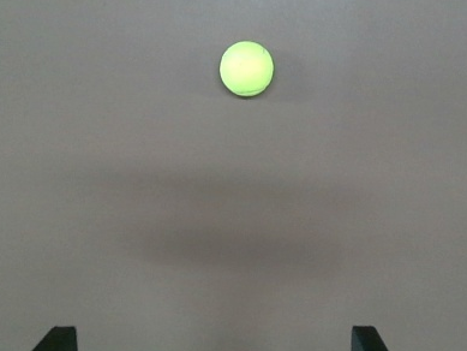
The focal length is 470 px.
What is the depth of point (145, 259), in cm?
66.1
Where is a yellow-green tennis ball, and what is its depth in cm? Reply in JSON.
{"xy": [245, 63], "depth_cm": 55.6}
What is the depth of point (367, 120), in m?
0.615
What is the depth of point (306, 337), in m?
0.683
